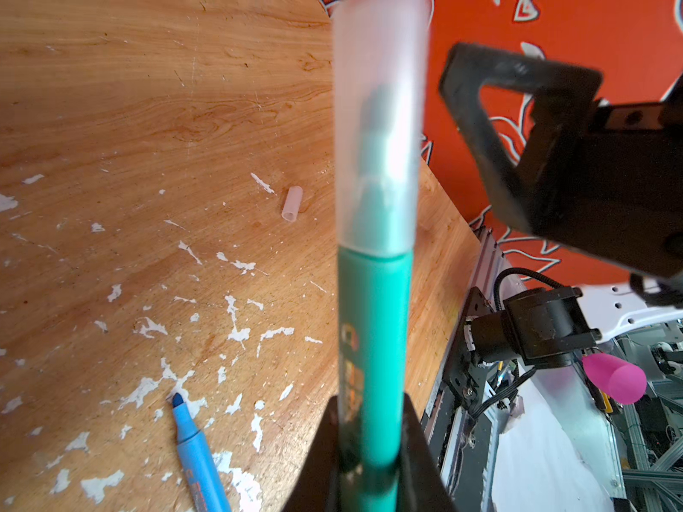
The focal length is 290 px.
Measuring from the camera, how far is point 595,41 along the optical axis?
1.393ft

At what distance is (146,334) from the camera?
200mm

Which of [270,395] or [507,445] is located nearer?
[270,395]

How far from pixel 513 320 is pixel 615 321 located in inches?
4.12

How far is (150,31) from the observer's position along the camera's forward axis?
29.0 cm

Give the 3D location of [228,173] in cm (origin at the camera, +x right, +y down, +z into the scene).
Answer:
(-10.8, -7.5, 28.4)

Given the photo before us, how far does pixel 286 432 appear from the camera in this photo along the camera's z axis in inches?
9.02

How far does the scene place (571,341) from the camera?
32.7 cm

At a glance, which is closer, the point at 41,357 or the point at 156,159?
the point at 41,357

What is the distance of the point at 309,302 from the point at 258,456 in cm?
12.0

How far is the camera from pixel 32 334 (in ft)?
0.559

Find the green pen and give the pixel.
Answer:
[373,354]

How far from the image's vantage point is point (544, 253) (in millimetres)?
613

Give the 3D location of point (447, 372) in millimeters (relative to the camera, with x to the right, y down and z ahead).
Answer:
(138, 141, 366)

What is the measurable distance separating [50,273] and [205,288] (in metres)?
0.085

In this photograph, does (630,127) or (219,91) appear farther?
(219,91)

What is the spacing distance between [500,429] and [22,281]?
0.502 m

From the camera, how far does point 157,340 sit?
0.664 ft
